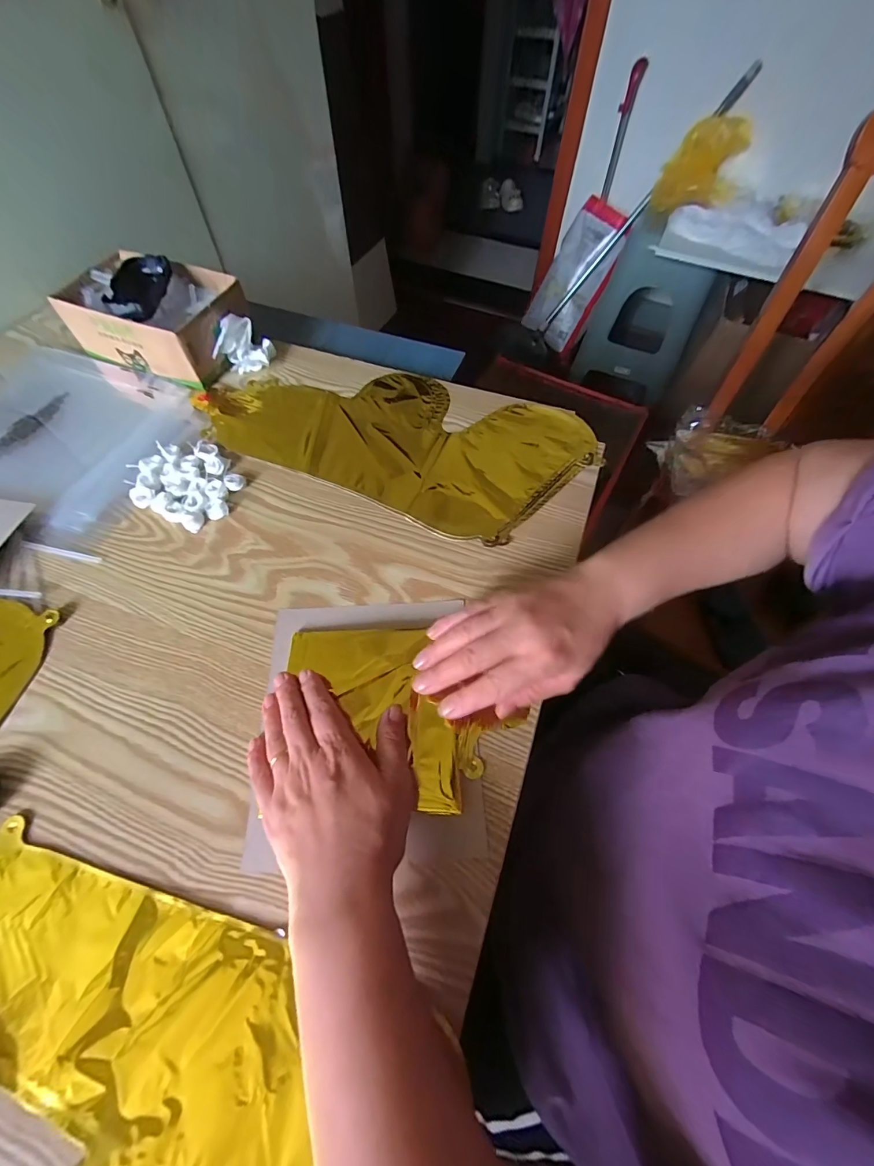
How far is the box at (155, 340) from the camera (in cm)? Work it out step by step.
Edge pixels: (48, 297), (214, 345)
Actual size ≈ 21.3 cm
Size in pixels = sqrt((214 - 48)^2 + (345 - 297)^2) = 173 px
Focal length ≈ 420 px
Depth = focal length * actual size / size in pixels = 420 * 21.3 / 173 = 51.7 cm
